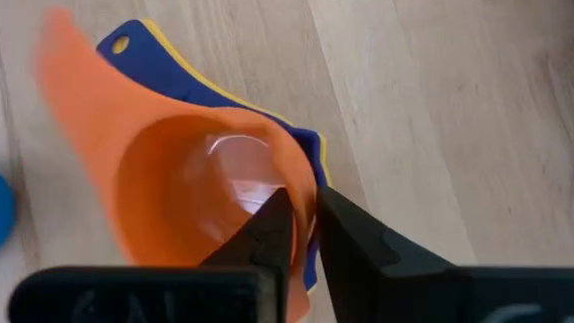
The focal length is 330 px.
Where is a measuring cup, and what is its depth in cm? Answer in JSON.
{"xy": [186, 161], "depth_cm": 12.7}
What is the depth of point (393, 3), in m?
0.184
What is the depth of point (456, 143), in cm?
17.6
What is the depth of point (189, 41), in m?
0.189
